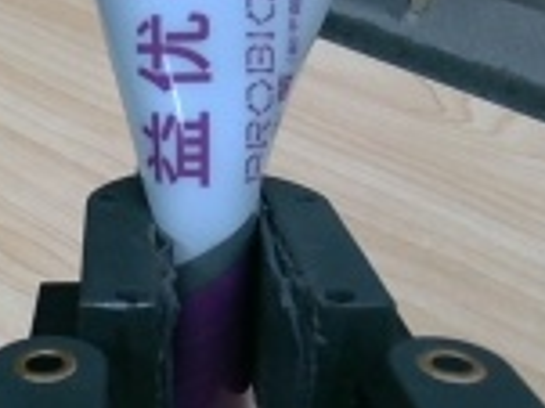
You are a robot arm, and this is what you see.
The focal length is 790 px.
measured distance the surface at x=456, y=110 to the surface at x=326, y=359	303 mm
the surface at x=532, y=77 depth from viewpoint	1369 mm
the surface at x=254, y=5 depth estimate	79 mm
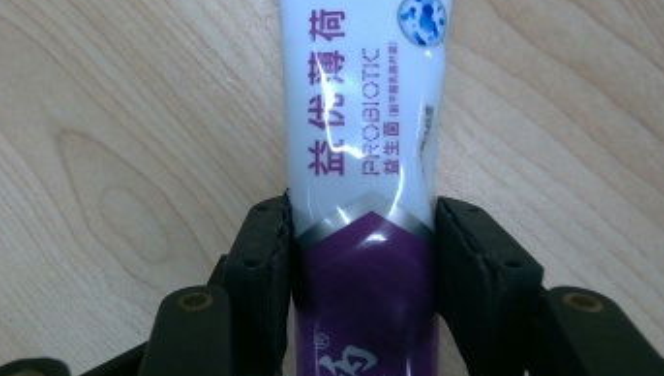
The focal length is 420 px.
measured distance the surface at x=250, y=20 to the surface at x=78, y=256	80 mm
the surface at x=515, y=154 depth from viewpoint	111 mm
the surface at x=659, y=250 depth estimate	110 mm
